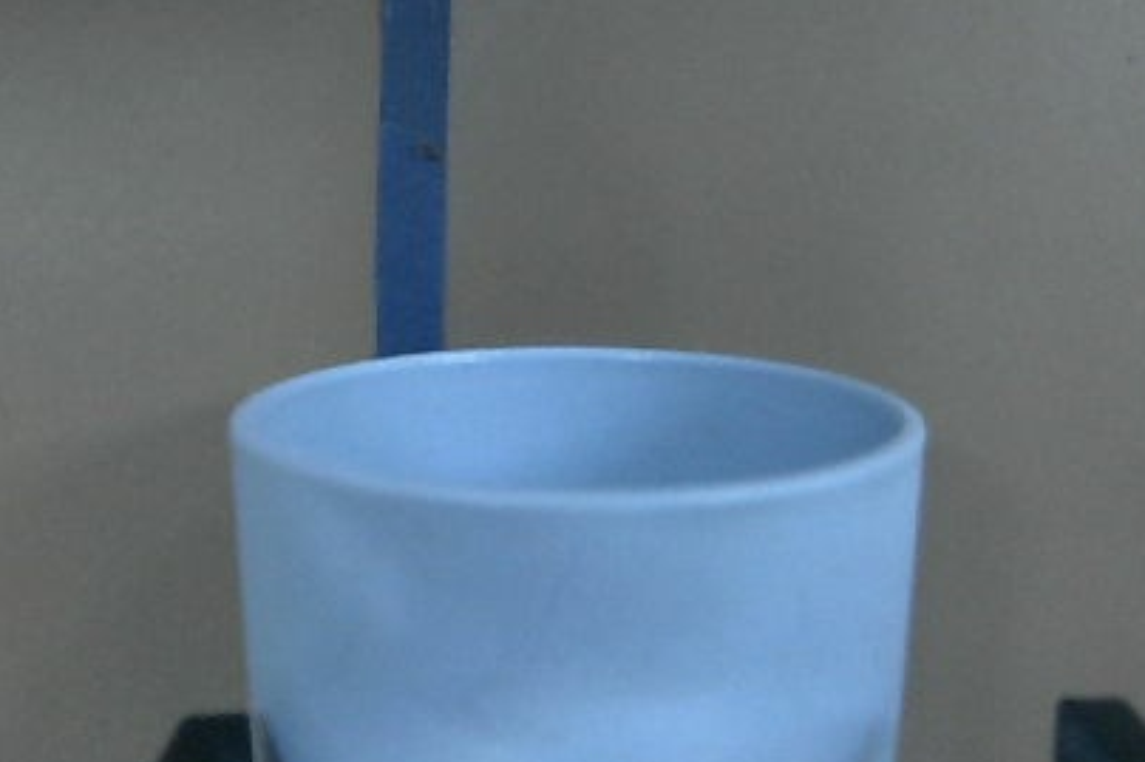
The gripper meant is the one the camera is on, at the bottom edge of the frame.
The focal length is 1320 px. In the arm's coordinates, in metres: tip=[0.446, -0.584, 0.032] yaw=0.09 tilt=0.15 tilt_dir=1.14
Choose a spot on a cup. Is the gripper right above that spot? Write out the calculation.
Cup: pixel (582, 599)
Going straight down, the gripper lands at: (644, 738)
Error right in the image ≈ -0.009 m
Error up in the image ≈ 0.022 m
Image right, in the arm's axes = (cos(yaw), sin(yaw)) = (cos(0.09), sin(0.09)) = (0.996, 0.090)
Image up, in the arm's axes = (-sin(yaw), cos(yaw)) = (-0.090, 0.996)
Move = error right · image right + error up · image up = -0.009 · (0.996, 0.090) + 0.022 · (-0.090, 0.996) = (-0.011, 0.021) m
Goal = tip + move = (0.446, -0.584) + (-0.011, 0.021) = (0.435, -0.563) m
Length of the move = √((-0.011)² + 0.021²) = 0.024 m
Lined up (within 0.02 m)? 0.024 ≥ 0.02, so no
